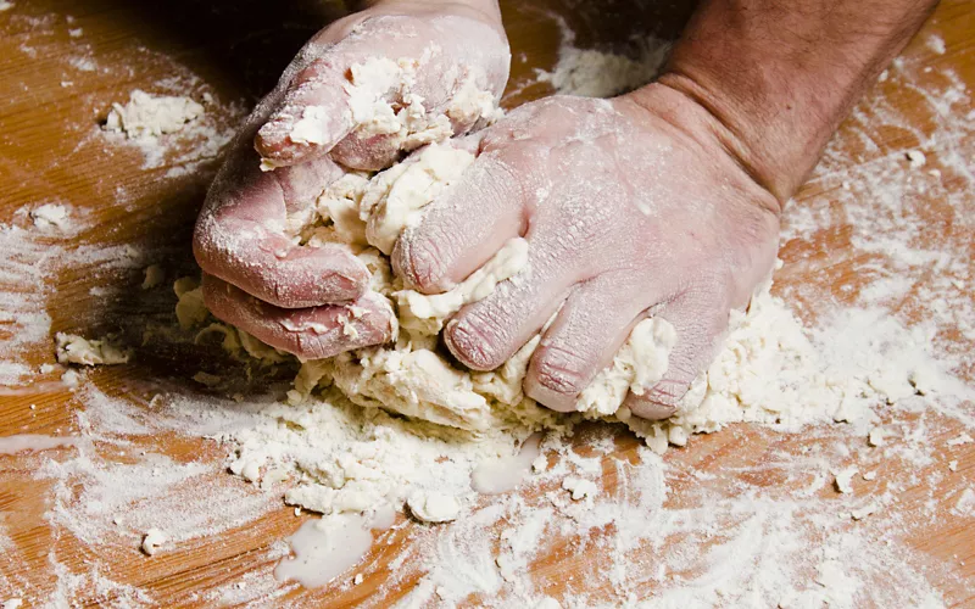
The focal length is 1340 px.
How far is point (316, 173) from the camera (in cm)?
41.4
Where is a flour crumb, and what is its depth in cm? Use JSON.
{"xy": [151, 115], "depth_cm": 49.9}
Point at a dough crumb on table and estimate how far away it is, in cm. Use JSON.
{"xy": [88, 351], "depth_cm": 44.0}
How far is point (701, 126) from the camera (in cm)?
46.1
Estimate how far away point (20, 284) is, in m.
0.46
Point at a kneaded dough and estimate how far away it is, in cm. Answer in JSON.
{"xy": [419, 313], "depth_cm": 40.3}
